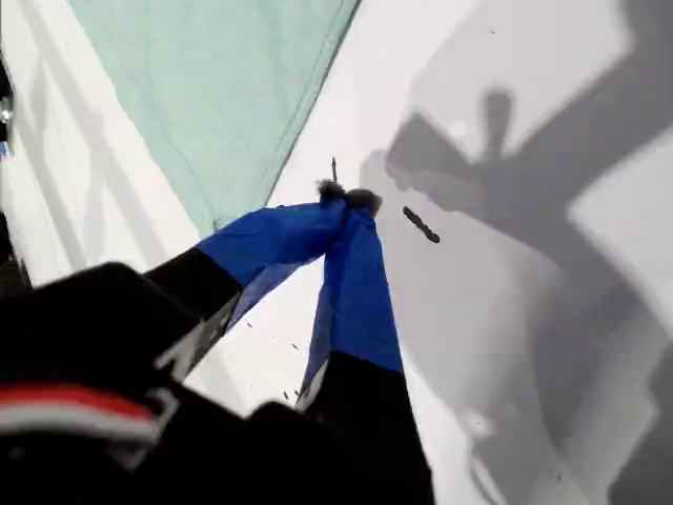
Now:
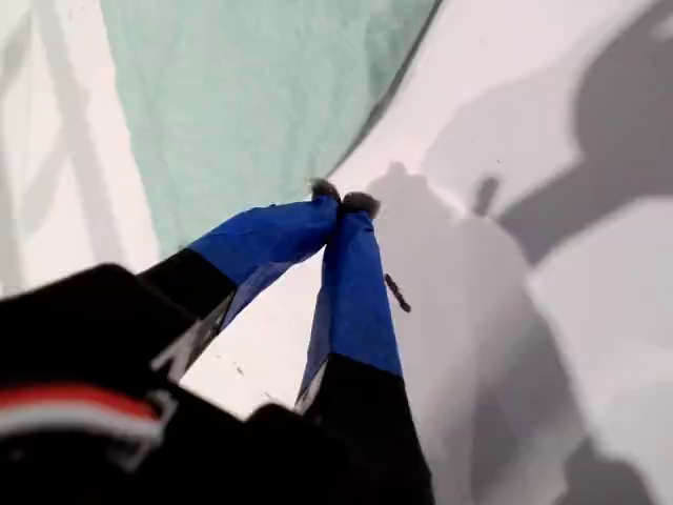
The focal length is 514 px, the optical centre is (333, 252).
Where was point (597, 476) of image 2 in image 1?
out of view
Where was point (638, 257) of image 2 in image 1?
out of view
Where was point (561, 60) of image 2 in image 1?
out of view
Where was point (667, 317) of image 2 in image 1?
out of view
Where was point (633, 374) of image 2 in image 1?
out of view
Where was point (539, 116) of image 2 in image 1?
out of view
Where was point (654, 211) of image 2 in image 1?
out of view
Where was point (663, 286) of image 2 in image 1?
out of view
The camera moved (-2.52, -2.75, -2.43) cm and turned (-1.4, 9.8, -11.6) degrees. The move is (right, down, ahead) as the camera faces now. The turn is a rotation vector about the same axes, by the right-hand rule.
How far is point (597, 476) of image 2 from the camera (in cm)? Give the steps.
Same point in image 1: out of view, so can't triangulate
Estimated depth ~ 16.3 cm
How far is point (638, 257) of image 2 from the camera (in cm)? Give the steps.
Same point in image 1: out of view, so can't triangulate
Estimated depth ~ 14.8 cm
